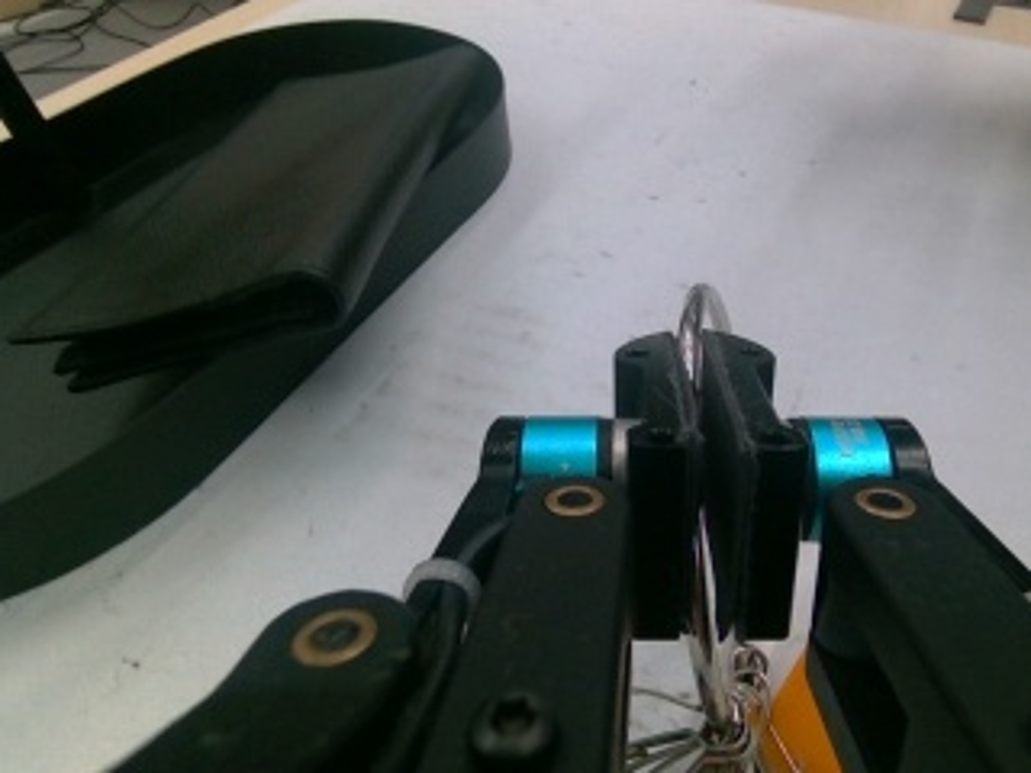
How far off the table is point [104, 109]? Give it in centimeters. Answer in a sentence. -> Its height is 2.7cm.
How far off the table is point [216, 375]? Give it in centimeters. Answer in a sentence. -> It's 2.5cm up.
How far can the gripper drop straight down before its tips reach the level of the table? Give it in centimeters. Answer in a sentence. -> I'd estimate 7.2cm.
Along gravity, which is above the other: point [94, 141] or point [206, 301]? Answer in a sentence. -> Point [206, 301] is higher.
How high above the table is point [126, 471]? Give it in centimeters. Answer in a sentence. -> It's 1.9cm up.
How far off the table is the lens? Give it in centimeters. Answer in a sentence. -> It's 16.0cm up.
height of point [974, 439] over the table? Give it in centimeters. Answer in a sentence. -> Its height is 0.0cm.
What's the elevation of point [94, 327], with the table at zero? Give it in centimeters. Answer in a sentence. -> It's 3.8cm up.
